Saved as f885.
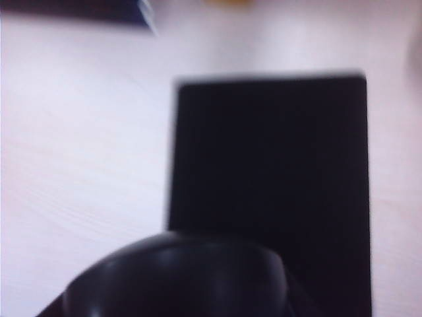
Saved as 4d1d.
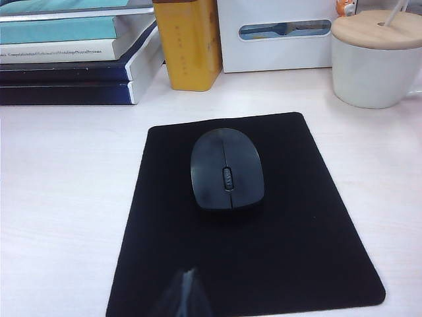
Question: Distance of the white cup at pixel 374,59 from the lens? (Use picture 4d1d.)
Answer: 12.0 inches

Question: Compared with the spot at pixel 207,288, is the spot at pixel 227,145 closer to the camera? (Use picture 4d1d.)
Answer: nope

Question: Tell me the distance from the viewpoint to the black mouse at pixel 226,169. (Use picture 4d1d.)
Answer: 10.0 inches

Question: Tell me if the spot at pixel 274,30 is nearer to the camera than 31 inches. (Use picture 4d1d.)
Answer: yep

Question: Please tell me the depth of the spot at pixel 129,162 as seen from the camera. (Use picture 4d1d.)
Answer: 12.5 inches

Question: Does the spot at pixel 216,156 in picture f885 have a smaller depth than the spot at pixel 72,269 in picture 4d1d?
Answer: nope

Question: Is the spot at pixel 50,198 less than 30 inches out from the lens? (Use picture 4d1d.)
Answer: yep

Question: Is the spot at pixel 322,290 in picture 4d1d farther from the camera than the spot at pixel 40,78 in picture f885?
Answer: nope

